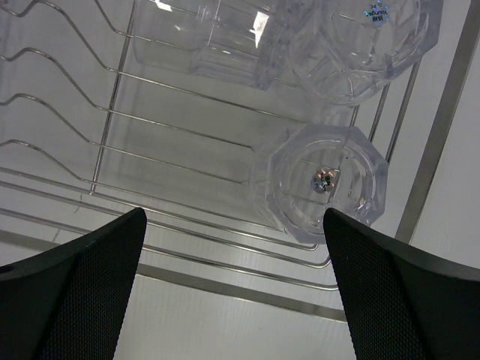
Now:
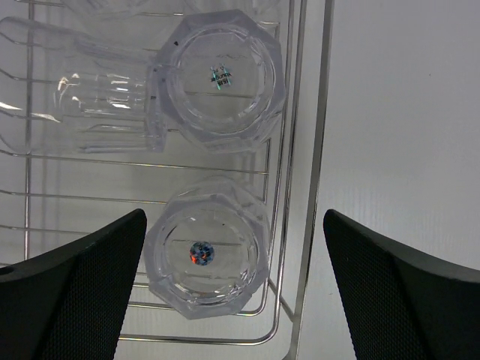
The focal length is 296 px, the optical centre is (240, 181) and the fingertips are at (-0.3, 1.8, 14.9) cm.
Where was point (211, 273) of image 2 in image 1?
[326, 200]
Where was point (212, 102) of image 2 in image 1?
[359, 32]
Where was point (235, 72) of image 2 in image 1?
[389, 14]
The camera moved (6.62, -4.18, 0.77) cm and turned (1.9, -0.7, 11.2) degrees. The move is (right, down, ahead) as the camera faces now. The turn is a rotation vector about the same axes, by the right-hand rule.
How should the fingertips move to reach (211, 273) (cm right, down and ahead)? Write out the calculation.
In image 1: (326, 200)
Lens distortion: small
Without the rotation = (326, 200) rotated by (-1.9, 0.7, -11.2) degrees = (333, 192)
Disparity in x = 333 - 211 = 122 px
Pixels from centre = 333 - 240 = 93 px
Depth = (focal length * move right - pixels from centre * move ahead) / disparity = (296 * 6.62 - 93 * 0.77) / 122 = (1959.52 - 71.61) / 122 = 1887.91 / 122 = 15.5 cm
Right of the camera = (x - centre x) * depth / focal length = (211 - 240) * 15.5 / 296 = -1.5 cm
Down from the camera = (y - centre y) * depth / focal length = (273 - 181) * 15.5 / 296 = 4.8 cm
From the fingertips = (right, down, depth) - fingertips = (-1.5, 4.8, 15.5) - (-0.3, 1.8, 14.9) = (-1.2, 3.0, 0.6) cm
Is that point where the fingertips would close? no
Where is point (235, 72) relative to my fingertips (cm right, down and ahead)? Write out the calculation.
In image 1: (389, 14)
Lens distortion: small
Without the rotation = (389, 14) rotated by (-1.9, 0.7, -11.2) degrees = (357, 0)
Disparity in x = 357 - 235 = 122 px
Pixels from centre = 357 - 240 = 117 px
Depth = (focal length * move right - pixels from centre * move ahead) / disparity = (296 * 6.62 - 117 * 0.77) / 122 = (1959.52 - 90.09) / 122 = 1869.43 / 122 = 15.3 cm
Right of the camera = (x - centre x) * depth / focal length = (235 - 240) * 15.3 / 296 = -0.3 cm
Down from the camera = (y - centre y) * depth / focal length = (72 - 181) * 15.3 / 296 = -5.6 cm
From the fingertips = (right, down, depth) - fingertips = (-0.3, -5.6, 15.3) - (-0.3, 1.8, 14.9) = (0.0, -7.4, 0.4) cm
Is that point where the fingertips would close? no
